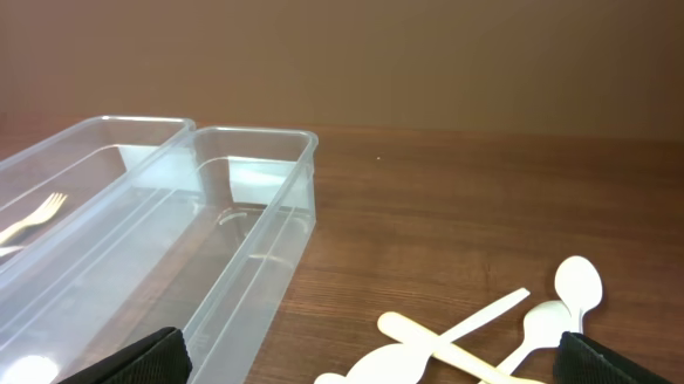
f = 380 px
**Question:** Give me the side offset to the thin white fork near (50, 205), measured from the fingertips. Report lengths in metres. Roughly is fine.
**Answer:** left 0.33

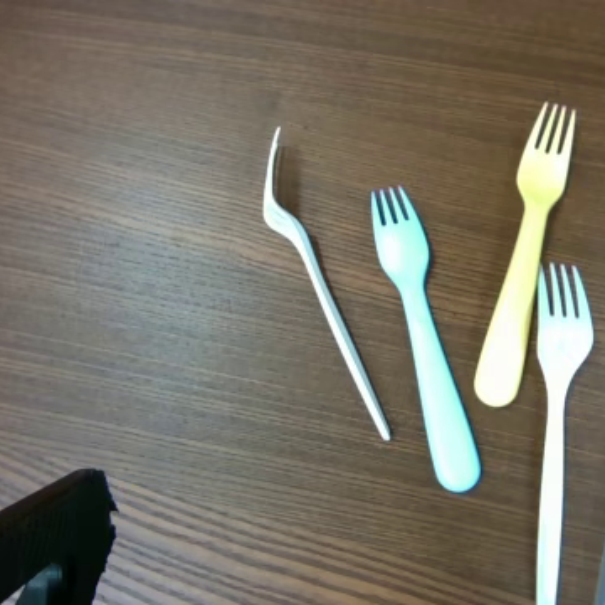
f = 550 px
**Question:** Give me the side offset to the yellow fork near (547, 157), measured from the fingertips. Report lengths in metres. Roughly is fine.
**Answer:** right 0.09

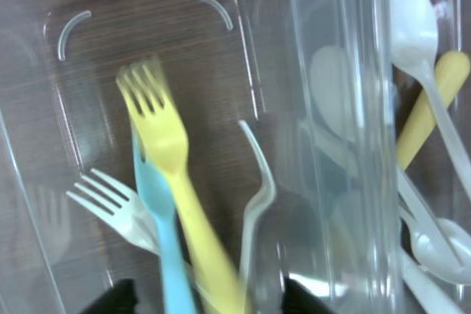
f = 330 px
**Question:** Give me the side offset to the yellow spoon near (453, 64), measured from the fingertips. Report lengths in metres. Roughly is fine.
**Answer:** right 0.15

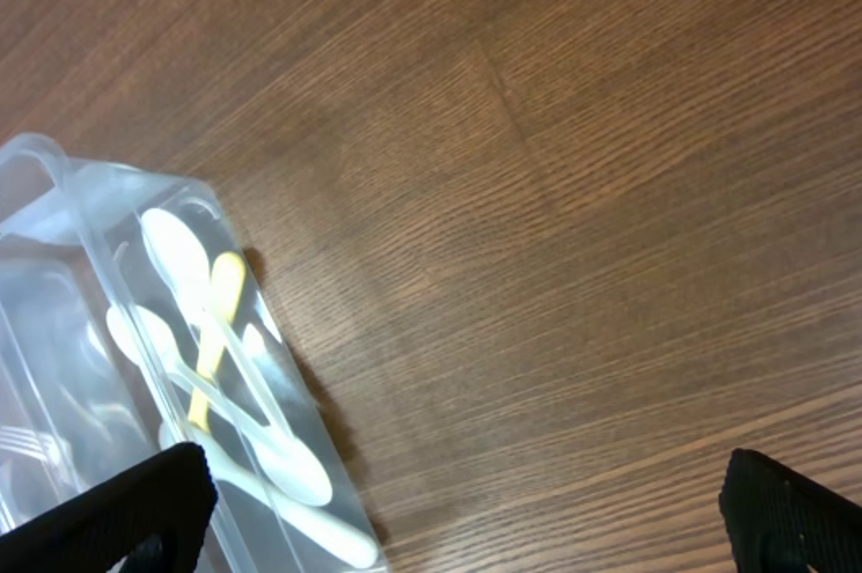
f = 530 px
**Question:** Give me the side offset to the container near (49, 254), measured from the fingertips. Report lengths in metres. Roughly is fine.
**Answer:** left 0.29

